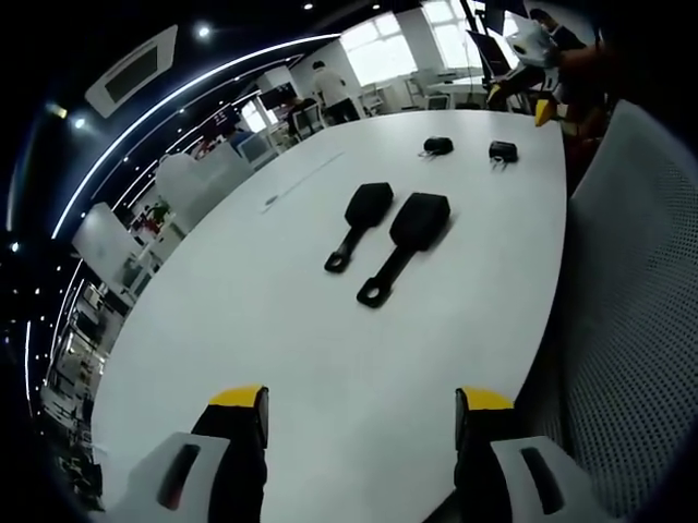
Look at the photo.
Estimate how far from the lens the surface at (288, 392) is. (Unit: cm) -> 19.5 cm
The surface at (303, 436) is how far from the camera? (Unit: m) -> 0.162 m
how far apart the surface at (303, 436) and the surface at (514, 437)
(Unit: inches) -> 6.7 in
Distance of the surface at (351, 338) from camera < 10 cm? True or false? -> False
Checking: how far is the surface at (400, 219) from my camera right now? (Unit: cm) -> 25.4 cm
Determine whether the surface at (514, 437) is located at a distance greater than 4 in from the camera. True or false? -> False
